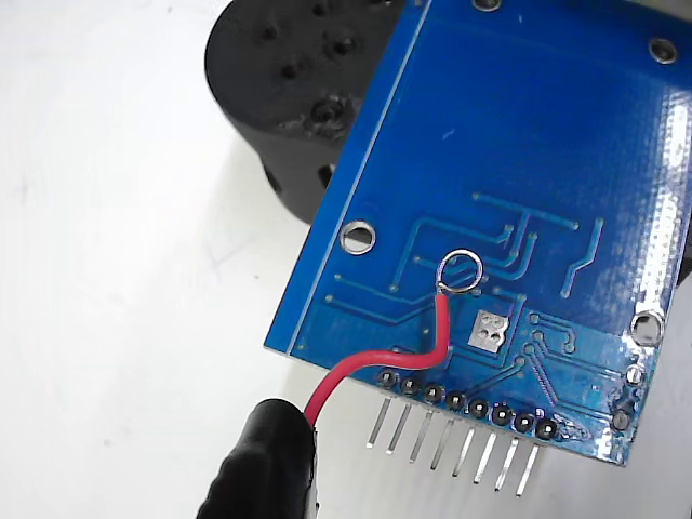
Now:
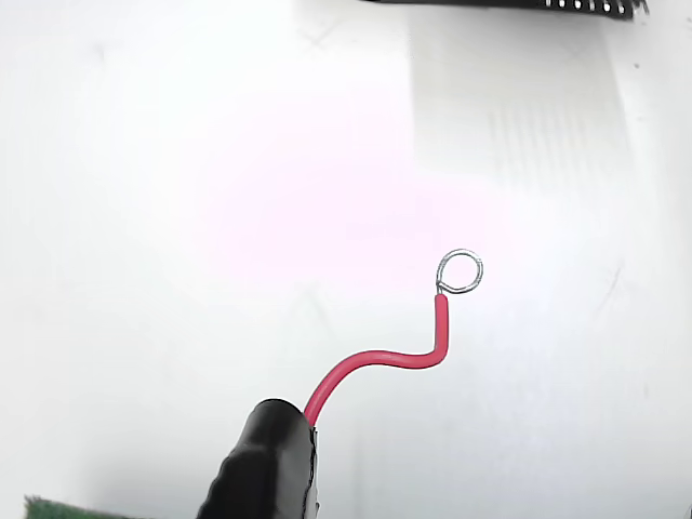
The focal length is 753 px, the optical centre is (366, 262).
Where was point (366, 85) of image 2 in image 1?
[251, 356]
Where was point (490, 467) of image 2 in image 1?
out of view
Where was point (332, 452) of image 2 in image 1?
out of view
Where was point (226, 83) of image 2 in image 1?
[118, 295]
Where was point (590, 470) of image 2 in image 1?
out of view
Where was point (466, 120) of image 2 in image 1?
[342, 445]
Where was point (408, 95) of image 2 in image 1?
[291, 387]
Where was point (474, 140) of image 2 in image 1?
[339, 475]
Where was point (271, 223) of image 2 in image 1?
[113, 490]
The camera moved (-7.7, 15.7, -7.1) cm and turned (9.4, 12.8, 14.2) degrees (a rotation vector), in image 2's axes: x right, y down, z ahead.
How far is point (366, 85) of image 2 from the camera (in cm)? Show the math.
Match in image 1: (251, 356)
Lens distortion: small
With the camera's turn undone = (251, 356) rotated by (-9.4, -12.8, -14.2) degrees = (109, 545)
Disparity in y = 545 - 85 = 460 px
Pixels from centre = 545 - 262 = 283 px
Depth = (focal length * move down - pixels from centre * move ahead) / disparity = (753 * 15.7 - 283 * (-7.1)) / 460 = (11822.1 - (-2009.3)) / 460 = 13831.4 / 460 = 30.1 cm
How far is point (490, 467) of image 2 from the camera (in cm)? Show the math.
Match in image 1: out of view, so can't triangulate
Estimated depth ~ 22.8 cm
